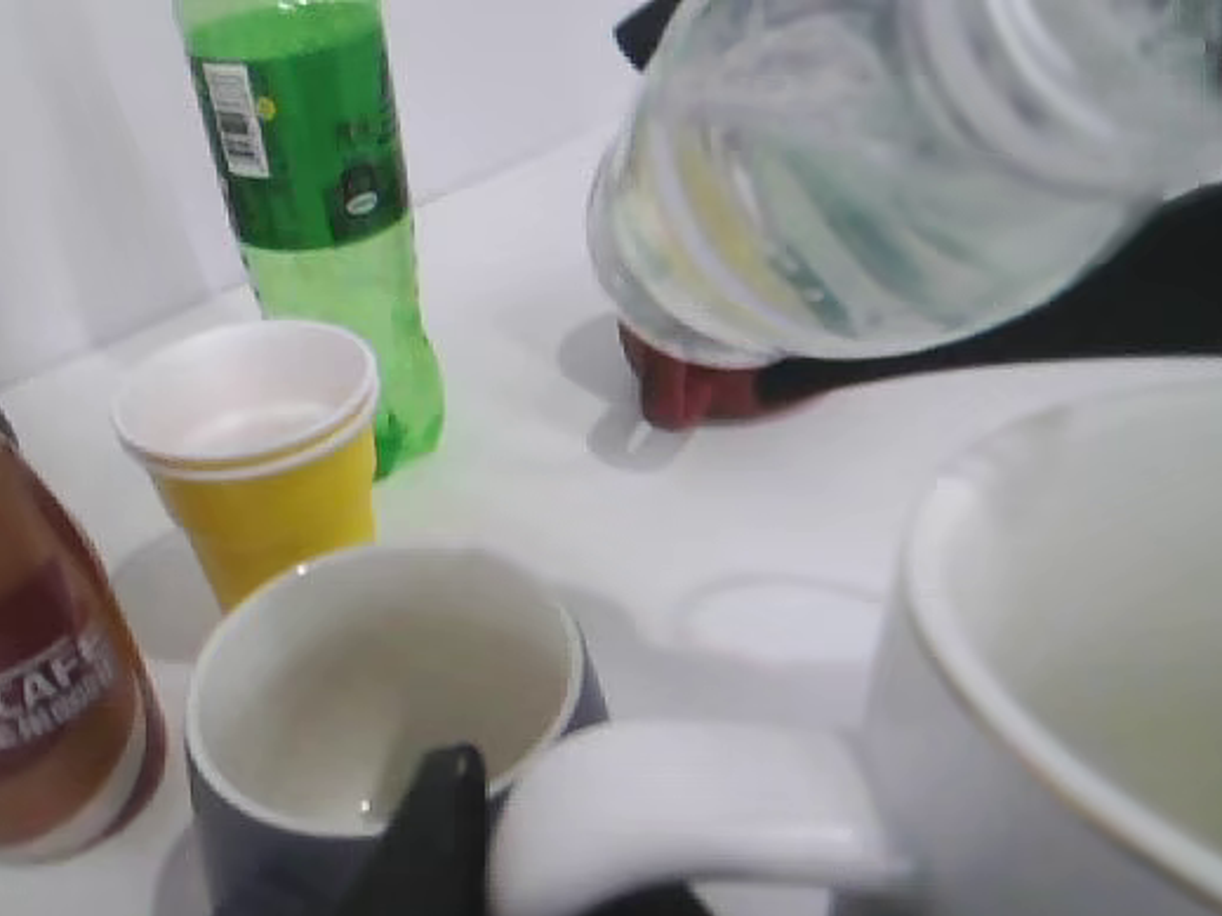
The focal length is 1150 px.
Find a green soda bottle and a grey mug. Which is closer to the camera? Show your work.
Green soda bottle: at (309, 213), depth ≈ 36.4 cm
Grey mug: at (380, 709), depth ≈ 26.2 cm
Compare the depths: 26.2 < 36.4
Closer to the camera: grey mug
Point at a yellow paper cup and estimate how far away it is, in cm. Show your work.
Location: (262, 460)
Opposite edges: (161, 497), (377, 391)
Apparent size = √((377 − 161)² + (497 − 391)²) = 241 px
True size ≈ 6.5 cm
Depth = focal length × true size ÷ apparent size = 1150 × 6.5 ÷ 241 = 31.0 cm
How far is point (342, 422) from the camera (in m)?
0.309
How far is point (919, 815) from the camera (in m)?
0.079
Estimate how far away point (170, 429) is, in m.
0.323
